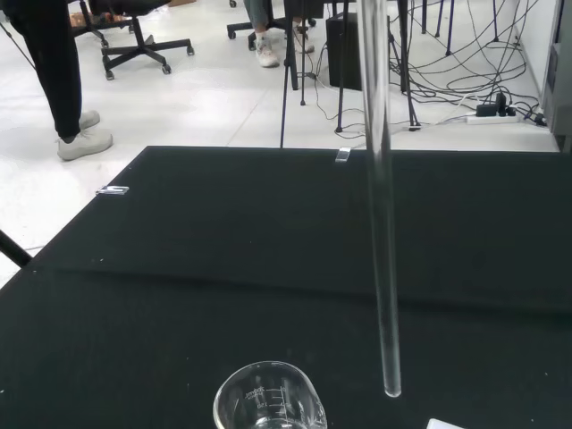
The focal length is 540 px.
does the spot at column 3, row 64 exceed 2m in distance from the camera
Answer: yes
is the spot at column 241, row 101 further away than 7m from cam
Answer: no
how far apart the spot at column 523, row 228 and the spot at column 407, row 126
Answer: around 2.04m
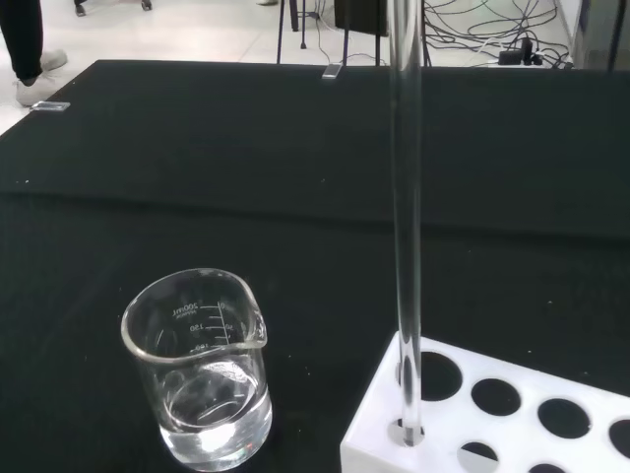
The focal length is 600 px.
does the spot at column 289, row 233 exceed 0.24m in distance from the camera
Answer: yes
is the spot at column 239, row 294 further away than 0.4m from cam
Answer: no
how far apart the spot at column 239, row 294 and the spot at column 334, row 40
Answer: around 2.73m
